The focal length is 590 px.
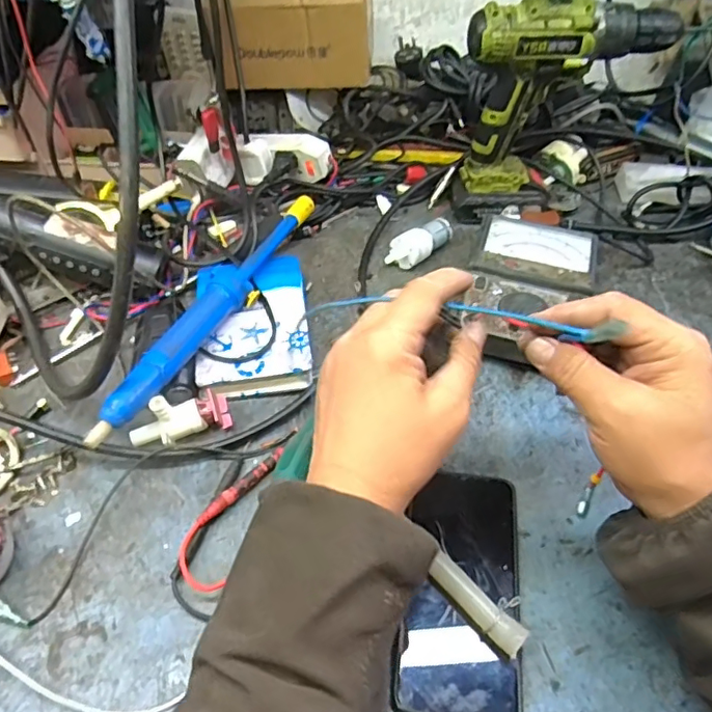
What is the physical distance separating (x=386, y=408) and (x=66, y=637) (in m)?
0.27

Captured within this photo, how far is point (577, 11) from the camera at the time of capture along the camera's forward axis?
52.3cm

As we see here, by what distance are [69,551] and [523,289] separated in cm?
42.9

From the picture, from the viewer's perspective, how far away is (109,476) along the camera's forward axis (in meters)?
0.45

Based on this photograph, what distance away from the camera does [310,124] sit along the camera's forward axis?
2.274ft

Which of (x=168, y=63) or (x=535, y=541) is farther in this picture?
(x=168, y=63)

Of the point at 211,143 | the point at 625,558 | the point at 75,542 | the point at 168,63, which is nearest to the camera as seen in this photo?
the point at 625,558

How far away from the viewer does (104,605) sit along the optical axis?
0.39 meters

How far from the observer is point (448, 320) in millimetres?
333

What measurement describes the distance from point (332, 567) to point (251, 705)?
0.07 m

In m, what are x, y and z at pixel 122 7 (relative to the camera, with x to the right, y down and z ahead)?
(-0.138, -0.207, 0.349)

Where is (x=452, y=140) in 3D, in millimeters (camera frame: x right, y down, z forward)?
(120, -269, 733)

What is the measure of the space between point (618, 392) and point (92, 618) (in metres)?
0.35

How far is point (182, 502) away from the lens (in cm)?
44.1

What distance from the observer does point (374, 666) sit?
292 millimetres

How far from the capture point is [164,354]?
0.46 metres

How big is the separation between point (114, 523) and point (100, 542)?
16 mm

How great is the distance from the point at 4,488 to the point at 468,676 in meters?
0.36

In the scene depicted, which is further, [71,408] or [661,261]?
[661,261]

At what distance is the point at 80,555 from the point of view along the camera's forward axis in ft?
1.35

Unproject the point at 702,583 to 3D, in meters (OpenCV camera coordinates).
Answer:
(0.175, 0.115, 0.296)

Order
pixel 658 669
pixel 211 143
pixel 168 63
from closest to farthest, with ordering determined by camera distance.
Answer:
pixel 658 669 < pixel 211 143 < pixel 168 63

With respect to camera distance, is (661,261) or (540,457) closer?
(540,457)
